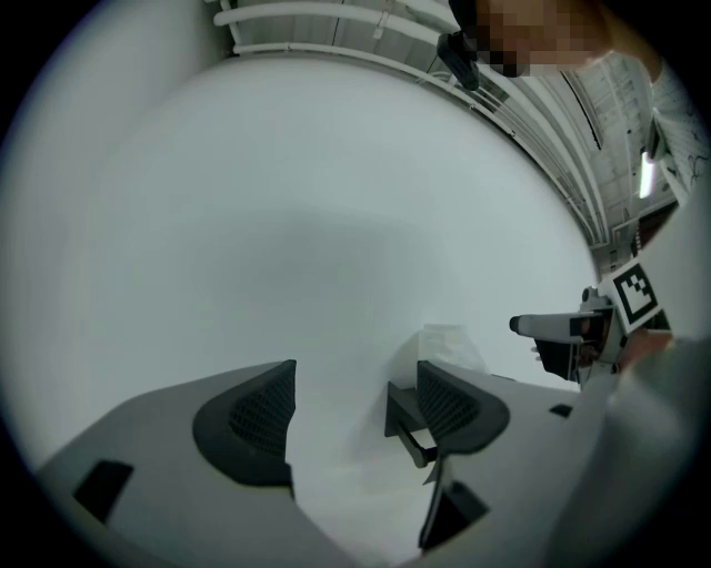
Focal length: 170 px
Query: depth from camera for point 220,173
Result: Somewhere near 0.21 m.
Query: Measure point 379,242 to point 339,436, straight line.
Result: Just about 0.29 m.
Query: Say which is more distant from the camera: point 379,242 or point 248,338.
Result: Point 379,242, I'd say.
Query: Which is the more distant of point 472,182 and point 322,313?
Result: The farther one is point 472,182.
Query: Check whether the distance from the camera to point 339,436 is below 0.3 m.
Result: yes
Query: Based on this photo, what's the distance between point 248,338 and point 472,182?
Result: My estimate is 0.62 m.
